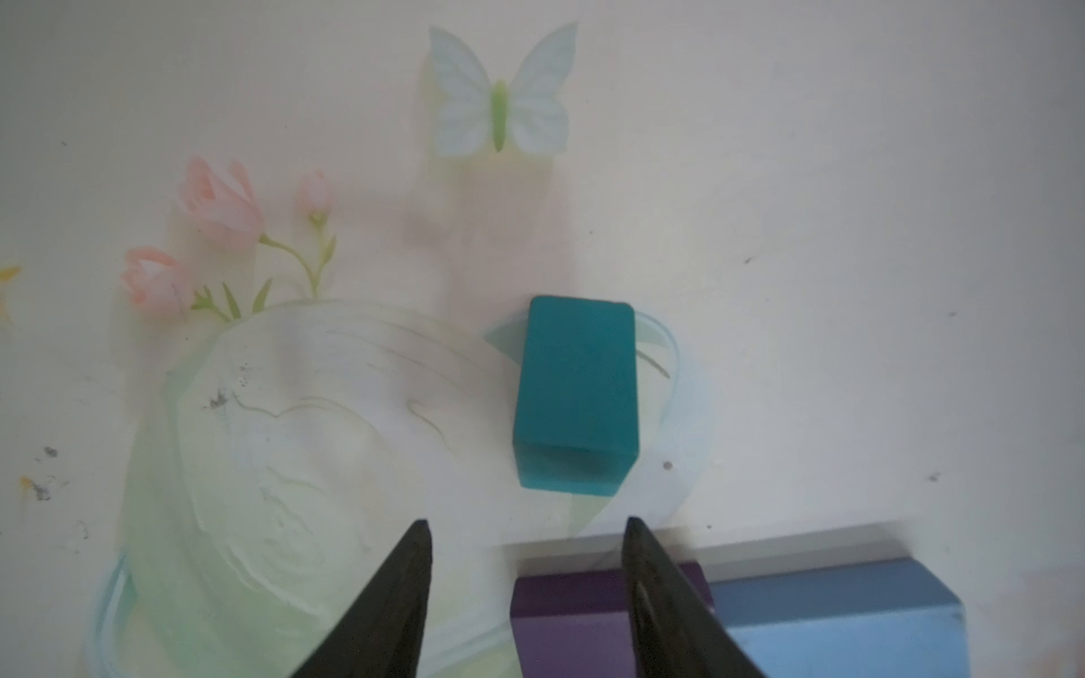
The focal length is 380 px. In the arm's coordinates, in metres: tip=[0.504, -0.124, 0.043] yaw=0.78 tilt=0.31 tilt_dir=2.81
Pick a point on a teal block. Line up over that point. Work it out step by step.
Teal block: at (567, 323)
Where the gripper would land: (544, 473)
Offset right in the image ≈ 0.007 m
Offset up in the image ≈ 0.048 m
Image right, in the arm's axes = (cos(yaw), sin(yaw)) = (cos(0.78), sin(0.78)) = (0.711, 0.703)
Image up, in the arm's axes = (-sin(yaw), cos(yaw)) = (-0.703, 0.711)
Move = offset right × image right + offset up × image up = 0.007 × (0.711, 0.703) + 0.048 × (-0.703, 0.711) = (-0.029, 0.039) m
Target = tip + move = (0.504, -0.124) + (-0.029, 0.039) = (0.475, -0.085) m
Length of the move = √((-0.029)² + 0.039²) = 0.049 m
Lined up to begin with (within 0.02 m)? 0.049 ≥ 0.02, so no
